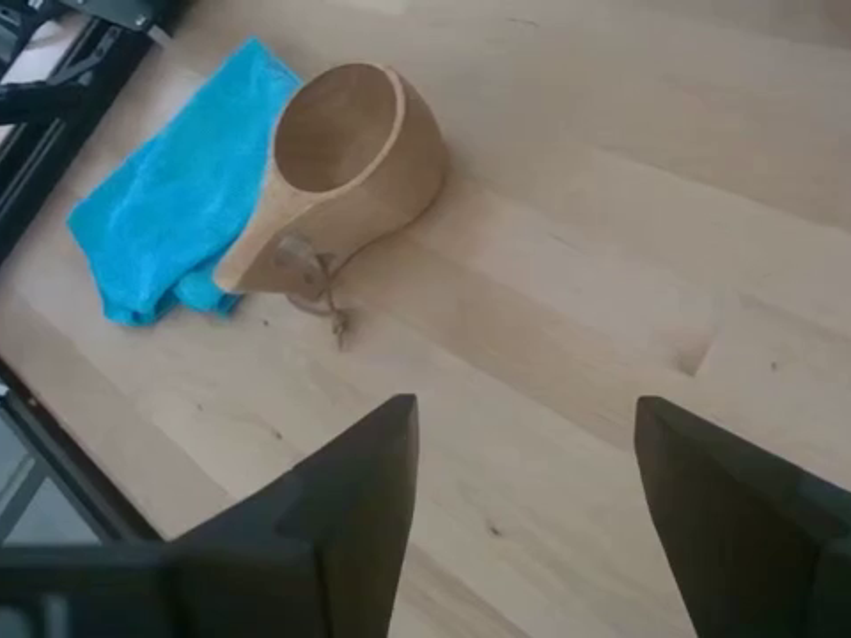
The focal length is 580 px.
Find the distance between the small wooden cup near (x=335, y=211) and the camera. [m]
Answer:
0.314 m
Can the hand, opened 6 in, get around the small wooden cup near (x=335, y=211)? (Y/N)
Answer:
Y
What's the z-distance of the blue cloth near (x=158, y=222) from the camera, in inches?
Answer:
17.3 in
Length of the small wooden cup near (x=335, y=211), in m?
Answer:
0.142 m
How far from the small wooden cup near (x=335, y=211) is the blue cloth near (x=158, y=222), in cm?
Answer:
21.1 cm
